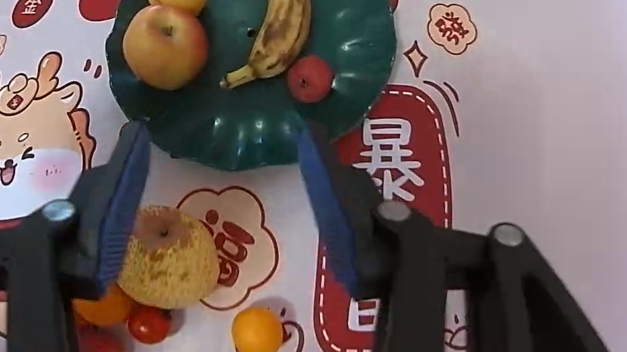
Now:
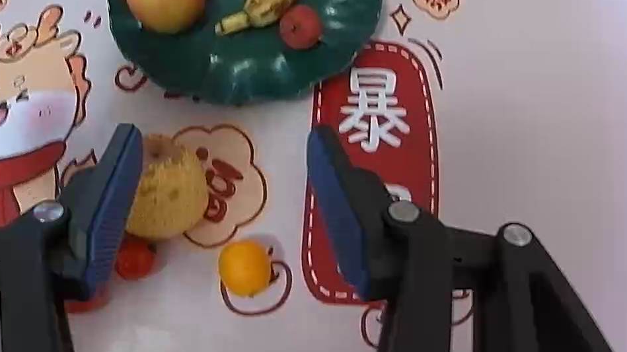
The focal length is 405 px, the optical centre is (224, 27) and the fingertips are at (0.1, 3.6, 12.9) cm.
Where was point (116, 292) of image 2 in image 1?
out of view
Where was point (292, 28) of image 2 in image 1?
[301, 82]
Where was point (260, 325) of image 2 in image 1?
out of view
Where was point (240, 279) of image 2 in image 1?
[253, 346]
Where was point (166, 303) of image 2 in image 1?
out of view
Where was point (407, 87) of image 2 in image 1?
[422, 136]
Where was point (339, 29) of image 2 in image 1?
[351, 78]
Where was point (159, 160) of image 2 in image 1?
[167, 238]
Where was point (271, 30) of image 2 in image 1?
[279, 82]
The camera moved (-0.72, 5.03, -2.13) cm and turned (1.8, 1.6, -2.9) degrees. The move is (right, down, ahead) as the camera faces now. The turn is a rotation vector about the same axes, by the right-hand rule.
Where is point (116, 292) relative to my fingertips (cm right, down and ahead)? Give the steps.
In image 1: out of view, so can't triangulate
Estimated depth ≈ 21.9 cm
Right of the camera ≈ -7.1 cm
Down from the camera ≈ 17.5 cm
Offset = (right, down, depth) − fingertips = (-7.1, 17.5, 21.9) − (0.1, 3.6, 12.9) = (-7.2, 13.9, 9.0) cm
Is that point where the fingertips would close? no
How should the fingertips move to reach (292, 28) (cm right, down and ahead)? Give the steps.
In image 1: (301, 82)
Lens distortion: small
With the camera's turn undone = (301, 82) rotated by (-1.8, -1.6, 2.9) degrees = (286, 98)
Disparity in y = 98 − 28 = 70 px
Pixels from centre = 98 − 27 = 71 px
Depth = (focal length × move down − pixels from centre × move ahead) / disparity = (405 × 5.03 − 71 × (-2.13)) / 70 = (2037.15 − (-151.23)) / 70 = 2188.38 / 70 = 31.3 cm
Right of the camera = (x − centre x) × depth / focal length = (292 − 224) × 31.3 / 405 = 5.3 cm
Down from the camera = (y − centre y) × depth / focal length = (28 − 27) × 31.3 / 405 = 0.1 cm
Offset = (right, down, depth) − fingertips = (5.3, 0.1, 31.3) − (0.1, 3.6, 12.9) = (5.2, -3.5, 18.4) cm
Is that point where the fingertips would close? no
